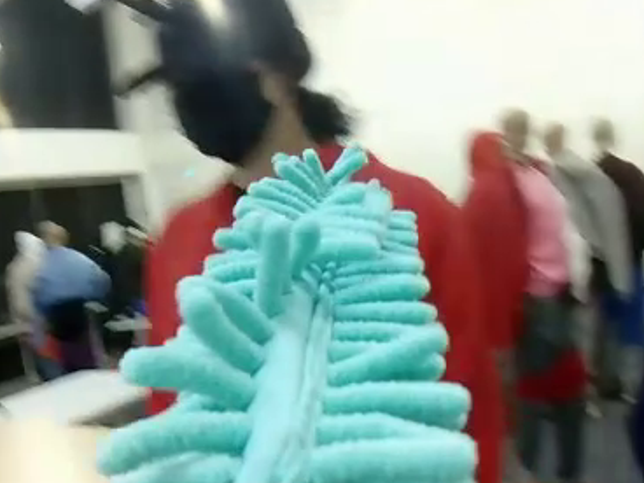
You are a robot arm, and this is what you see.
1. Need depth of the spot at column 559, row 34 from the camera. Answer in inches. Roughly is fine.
The z-distance from the camera to the spot at column 559, row 34 is 210 inches.
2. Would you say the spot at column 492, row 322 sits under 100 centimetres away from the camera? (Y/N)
N
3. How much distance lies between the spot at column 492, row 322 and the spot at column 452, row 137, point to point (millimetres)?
Between the spot at column 492, row 322 and the spot at column 452, row 137, the distance is 3798 millimetres.
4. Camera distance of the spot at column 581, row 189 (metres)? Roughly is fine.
The camera is separated from the spot at column 581, row 189 by 3.06 metres.
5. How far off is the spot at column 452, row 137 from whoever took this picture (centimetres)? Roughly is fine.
From the lens, the spot at column 452, row 137 is about 593 centimetres away.
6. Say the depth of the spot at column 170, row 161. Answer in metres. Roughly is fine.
The depth of the spot at column 170, row 161 is 7.42 metres.
